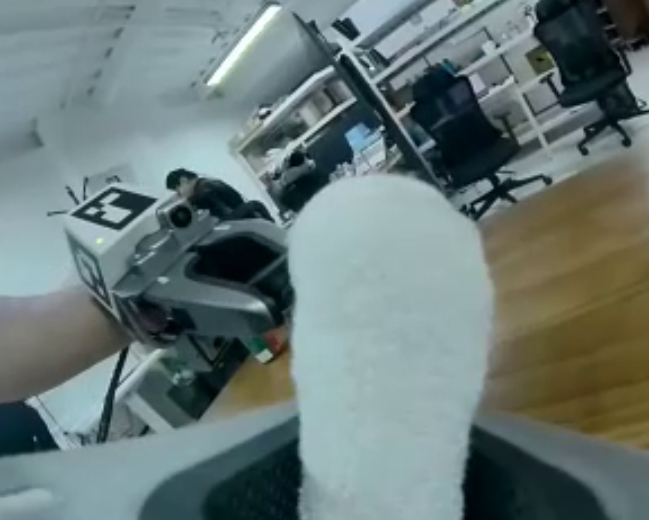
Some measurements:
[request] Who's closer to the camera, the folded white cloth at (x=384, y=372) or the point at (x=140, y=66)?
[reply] The folded white cloth at (x=384, y=372).
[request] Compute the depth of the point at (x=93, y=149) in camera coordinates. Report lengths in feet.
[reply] 9.2 ft.
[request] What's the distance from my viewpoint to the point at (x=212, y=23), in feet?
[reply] 9.7 ft.
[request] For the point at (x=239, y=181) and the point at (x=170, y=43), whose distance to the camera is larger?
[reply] The point at (x=239, y=181).
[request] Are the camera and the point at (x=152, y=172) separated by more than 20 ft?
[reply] No.
